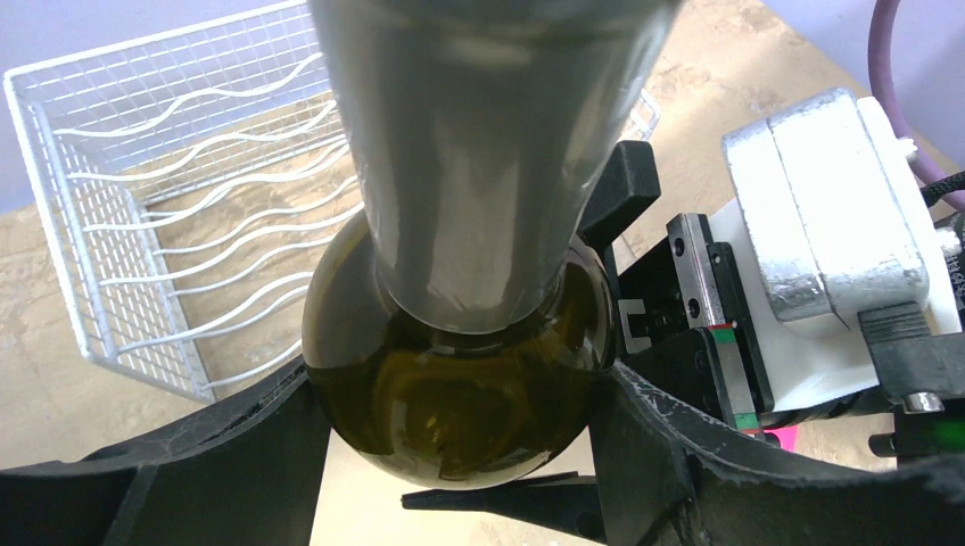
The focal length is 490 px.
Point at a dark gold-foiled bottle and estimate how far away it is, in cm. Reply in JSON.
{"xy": [456, 406], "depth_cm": 10.1}
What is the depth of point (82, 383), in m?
0.363
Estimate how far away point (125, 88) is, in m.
0.326
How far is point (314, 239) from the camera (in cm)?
42.9
